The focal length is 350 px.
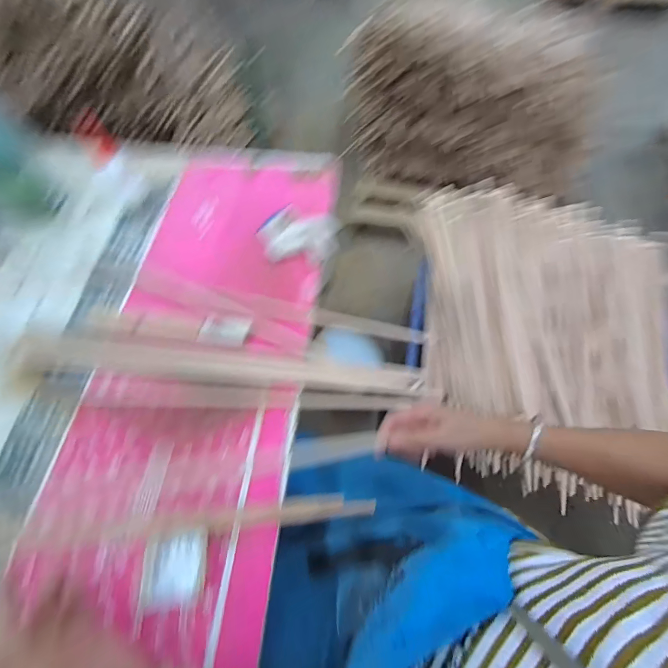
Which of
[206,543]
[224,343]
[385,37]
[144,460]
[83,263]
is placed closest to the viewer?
[206,543]

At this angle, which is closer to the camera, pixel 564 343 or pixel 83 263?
pixel 83 263

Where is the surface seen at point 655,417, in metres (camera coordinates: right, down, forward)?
(0.703, 0.182, 0.759)

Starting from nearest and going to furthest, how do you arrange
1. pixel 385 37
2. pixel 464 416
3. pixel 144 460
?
pixel 464 416
pixel 144 460
pixel 385 37

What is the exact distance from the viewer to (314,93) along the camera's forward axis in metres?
1.51

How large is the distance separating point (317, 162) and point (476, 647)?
2.764 feet

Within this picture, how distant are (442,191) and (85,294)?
942 mm

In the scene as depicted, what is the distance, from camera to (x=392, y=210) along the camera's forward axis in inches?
56.36

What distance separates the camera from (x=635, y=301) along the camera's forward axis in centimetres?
87.0

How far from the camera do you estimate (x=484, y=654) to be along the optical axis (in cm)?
21.7

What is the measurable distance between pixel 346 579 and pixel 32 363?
611 millimetres

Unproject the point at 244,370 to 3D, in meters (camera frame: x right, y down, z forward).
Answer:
(-0.149, 0.061, 0.580)

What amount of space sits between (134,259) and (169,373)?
10.72 inches

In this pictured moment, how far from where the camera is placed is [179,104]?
119.0cm

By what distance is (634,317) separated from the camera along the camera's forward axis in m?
0.85

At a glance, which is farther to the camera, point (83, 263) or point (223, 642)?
point (83, 263)

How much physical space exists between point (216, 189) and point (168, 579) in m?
0.72

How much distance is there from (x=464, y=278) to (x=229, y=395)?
2.125ft

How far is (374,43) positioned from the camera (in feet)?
3.77

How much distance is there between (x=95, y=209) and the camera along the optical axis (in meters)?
0.71

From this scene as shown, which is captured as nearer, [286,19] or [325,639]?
[325,639]

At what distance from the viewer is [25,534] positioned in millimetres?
489

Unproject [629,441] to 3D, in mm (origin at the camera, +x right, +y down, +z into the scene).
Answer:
(295, 107, 347)
